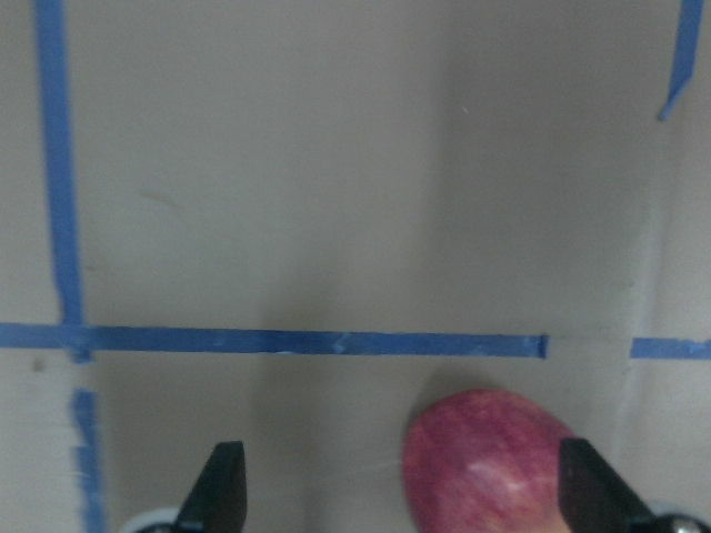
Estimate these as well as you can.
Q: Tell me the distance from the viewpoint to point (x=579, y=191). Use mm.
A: 216
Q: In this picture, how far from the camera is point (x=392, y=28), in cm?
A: 19
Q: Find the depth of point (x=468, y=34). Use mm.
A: 198
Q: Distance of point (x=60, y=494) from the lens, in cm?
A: 21
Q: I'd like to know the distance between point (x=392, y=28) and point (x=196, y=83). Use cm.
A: 8
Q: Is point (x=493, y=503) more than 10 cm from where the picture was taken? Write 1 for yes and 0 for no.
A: 1
